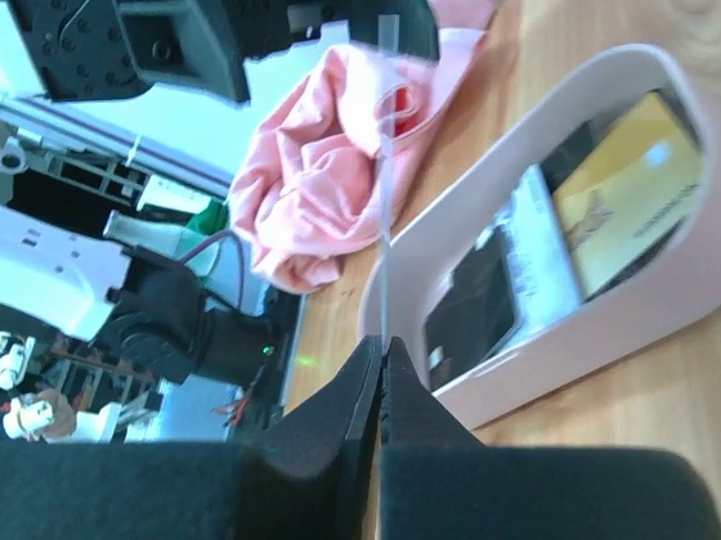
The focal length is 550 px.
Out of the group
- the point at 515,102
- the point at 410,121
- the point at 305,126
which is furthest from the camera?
the point at 305,126

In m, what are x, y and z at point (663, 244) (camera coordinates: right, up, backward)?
(0.094, 0.008, -0.163)

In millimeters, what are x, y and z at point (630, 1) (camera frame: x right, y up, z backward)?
(131, 130, -258)

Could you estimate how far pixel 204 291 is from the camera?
511 millimetres

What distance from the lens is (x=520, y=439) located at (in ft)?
0.738

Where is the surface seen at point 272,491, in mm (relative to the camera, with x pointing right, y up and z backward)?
(-6, -16, -42)

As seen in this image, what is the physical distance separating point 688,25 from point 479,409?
183mm

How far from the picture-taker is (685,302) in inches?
6.27

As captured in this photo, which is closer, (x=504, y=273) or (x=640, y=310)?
(x=640, y=310)

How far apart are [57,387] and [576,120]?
0.514m

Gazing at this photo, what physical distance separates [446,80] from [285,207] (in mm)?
149

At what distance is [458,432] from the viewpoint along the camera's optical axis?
81 millimetres

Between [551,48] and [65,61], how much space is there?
256mm

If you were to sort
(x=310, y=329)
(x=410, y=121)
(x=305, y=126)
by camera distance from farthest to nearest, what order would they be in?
(x=305, y=126) → (x=310, y=329) → (x=410, y=121)

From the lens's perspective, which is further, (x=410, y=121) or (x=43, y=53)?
(x=410, y=121)

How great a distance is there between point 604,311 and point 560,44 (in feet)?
0.641

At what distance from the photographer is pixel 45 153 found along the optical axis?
85.6 cm

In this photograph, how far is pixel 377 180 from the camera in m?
0.436

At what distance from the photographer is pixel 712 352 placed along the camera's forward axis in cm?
16.6

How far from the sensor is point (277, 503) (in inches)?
1.70

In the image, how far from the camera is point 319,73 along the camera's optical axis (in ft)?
1.588

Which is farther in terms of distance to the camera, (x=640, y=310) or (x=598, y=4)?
(x=598, y=4)

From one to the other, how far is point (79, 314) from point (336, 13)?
1.026ft
